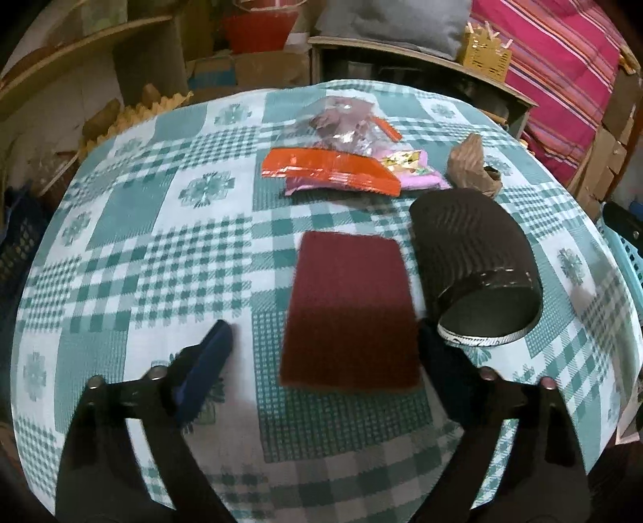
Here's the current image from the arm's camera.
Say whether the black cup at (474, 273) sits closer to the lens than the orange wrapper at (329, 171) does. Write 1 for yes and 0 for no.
1
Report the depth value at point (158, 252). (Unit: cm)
Maybe 14.1 cm.
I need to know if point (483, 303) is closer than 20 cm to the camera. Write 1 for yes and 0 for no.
1
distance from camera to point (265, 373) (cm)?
10.3 cm.
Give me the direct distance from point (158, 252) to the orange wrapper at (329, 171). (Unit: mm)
approx 123 mm
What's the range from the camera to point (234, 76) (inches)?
It's roughly 19.4 in from the lens.
